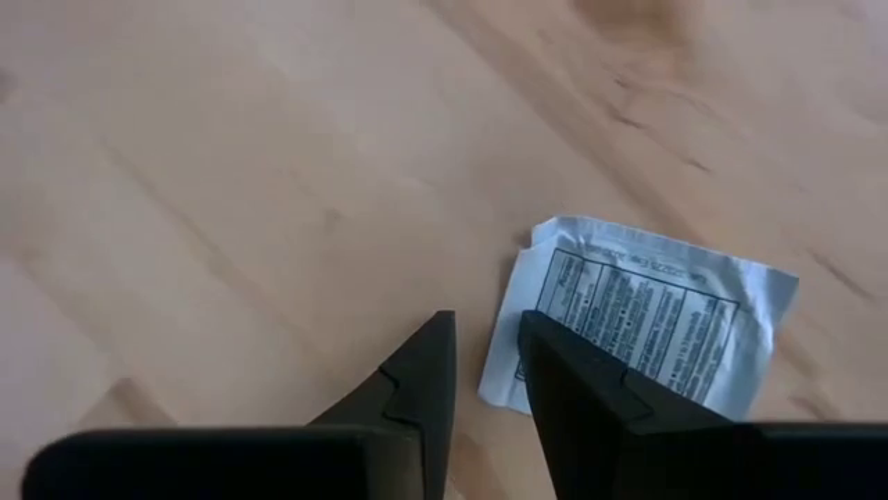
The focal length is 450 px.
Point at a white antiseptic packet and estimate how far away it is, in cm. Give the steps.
Location: (670, 303)
Endpoints: (504, 301), (766, 368)
Size in the image = √((766 − 504)² + (368 − 301)²) = 270 px
Physical size ≈ 6.2 cm
Depth = focal length × physical size ÷ size in the image = 450 × 6.2 ÷ 270 = 10.3 cm
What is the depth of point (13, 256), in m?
0.105
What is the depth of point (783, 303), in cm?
10.0
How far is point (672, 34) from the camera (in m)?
0.093
